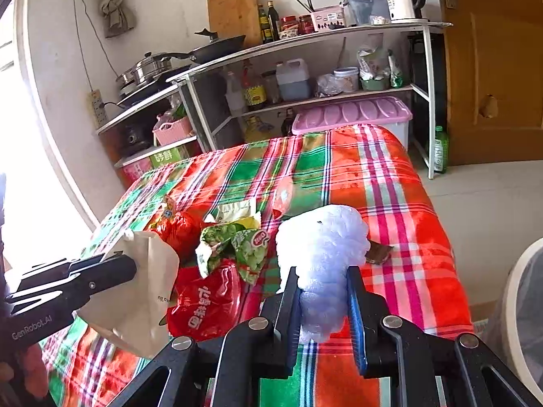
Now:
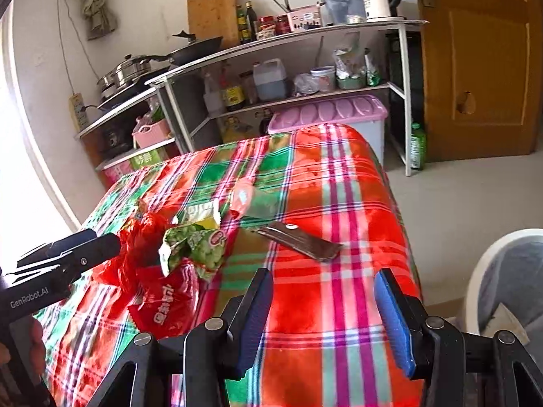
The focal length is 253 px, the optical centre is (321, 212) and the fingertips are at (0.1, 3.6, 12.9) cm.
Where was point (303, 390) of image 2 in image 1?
[359, 396]
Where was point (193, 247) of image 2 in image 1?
[237, 248]
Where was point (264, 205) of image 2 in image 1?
[305, 205]
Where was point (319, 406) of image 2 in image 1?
out of view
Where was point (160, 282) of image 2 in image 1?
[196, 284]
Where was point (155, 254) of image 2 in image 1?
[191, 254]
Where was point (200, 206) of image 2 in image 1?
[235, 205]
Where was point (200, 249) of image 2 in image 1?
[242, 250]
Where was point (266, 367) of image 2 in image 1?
[320, 375]
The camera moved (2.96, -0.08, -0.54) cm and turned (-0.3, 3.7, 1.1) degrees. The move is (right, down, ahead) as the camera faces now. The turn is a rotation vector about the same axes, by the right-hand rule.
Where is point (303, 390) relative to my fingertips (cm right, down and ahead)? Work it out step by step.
In image 1: (359, 396)
Lens distortion: too large to triangulate
Depth ≈ 13.3 cm
Right of the camera ≈ -1.2 cm
Down from the camera ≈ 11.4 cm
Offset = (right, down, depth) − fingertips = (-1.2, 11.4, 13.3) − (0.1, 3.6, 12.9) = (-1.3, 7.8, 0.4) cm
Between the fingers? no
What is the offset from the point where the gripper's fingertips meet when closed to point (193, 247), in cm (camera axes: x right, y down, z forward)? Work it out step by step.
In image 1: (237, 248)
Lens distortion: too large to triangulate
Depth ≈ 19.5 cm
Right of the camera ≈ -10.9 cm
Down from the camera ≈ 3.0 cm
Offset = (right, down, depth) − fingertips = (-10.9, 3.0, 19.5) − (0.1, 3.6, 12.9) = (-11.0, -0.6, 6.6) cm
Between the fingers? no
